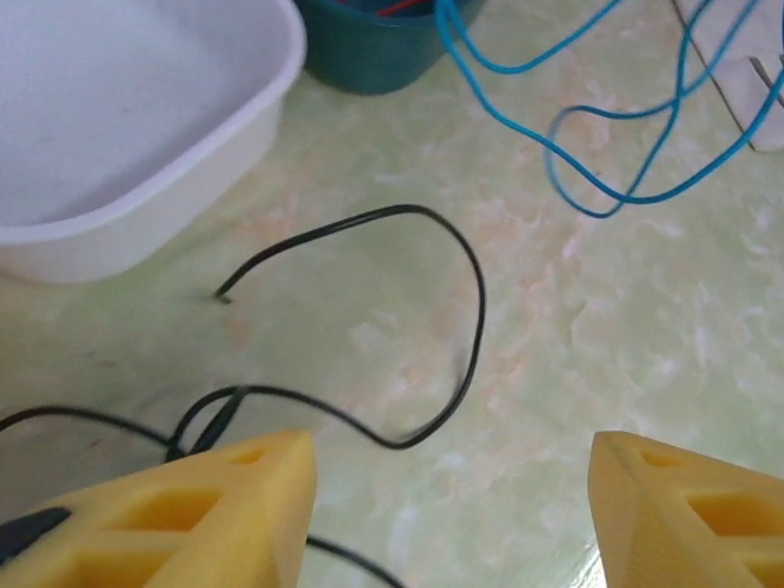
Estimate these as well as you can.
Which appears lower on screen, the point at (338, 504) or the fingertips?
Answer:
The point at (338, 504).
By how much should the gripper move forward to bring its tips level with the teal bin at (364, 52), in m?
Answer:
0.215 m.
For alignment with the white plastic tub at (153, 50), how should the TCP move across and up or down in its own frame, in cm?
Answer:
Left: 15.8 cm, then up: 2.6 cm.
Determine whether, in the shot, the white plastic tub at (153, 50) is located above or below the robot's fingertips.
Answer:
Above.
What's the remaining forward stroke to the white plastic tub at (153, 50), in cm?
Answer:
22.7 cm.
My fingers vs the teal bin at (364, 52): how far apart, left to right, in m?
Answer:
Left: 0.046 m.
